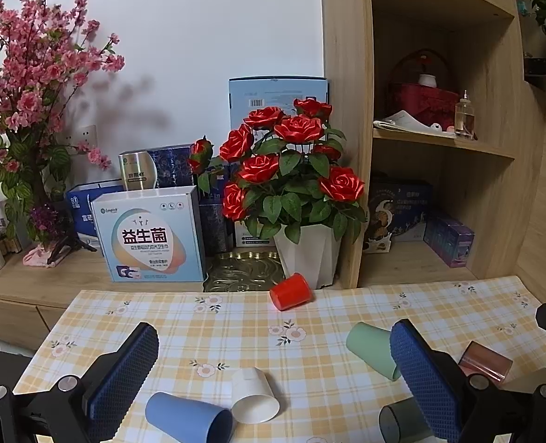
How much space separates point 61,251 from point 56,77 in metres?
0.593

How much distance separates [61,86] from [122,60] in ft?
1.046

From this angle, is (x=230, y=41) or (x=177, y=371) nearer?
(x=177, y=371)

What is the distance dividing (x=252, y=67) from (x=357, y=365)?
31.54 inches

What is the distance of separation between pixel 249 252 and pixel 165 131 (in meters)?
0.461

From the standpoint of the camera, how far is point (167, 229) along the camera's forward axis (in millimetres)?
639

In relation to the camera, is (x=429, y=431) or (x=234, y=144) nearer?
(x=429, y=431)

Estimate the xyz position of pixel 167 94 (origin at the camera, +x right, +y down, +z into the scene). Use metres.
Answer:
(-0.325, -0.398, 0.782)

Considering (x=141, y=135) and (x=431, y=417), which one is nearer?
(x=431, y=417)

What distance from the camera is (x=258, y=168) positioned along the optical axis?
448 mm

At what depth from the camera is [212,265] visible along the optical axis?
30.30 inches

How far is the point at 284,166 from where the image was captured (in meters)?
0.449

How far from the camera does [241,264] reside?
0.777 m

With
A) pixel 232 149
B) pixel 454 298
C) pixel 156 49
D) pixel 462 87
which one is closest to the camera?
pixel 232 149

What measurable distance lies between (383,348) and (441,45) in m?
0.906

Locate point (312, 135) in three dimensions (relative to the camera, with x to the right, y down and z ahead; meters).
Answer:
(0.061, -0.132, 0.424)

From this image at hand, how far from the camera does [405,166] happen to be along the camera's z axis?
0.850 meters

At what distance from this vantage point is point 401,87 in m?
0.659

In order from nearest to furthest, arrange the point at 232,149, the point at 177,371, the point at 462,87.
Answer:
1. the point at 177,371
2. the point at 232,149
3. the point at 462,87

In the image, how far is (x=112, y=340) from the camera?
0.453 m

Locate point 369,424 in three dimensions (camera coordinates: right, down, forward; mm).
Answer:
(134, 277, 305)

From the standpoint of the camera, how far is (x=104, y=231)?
632mm

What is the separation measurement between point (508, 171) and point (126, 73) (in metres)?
1.127
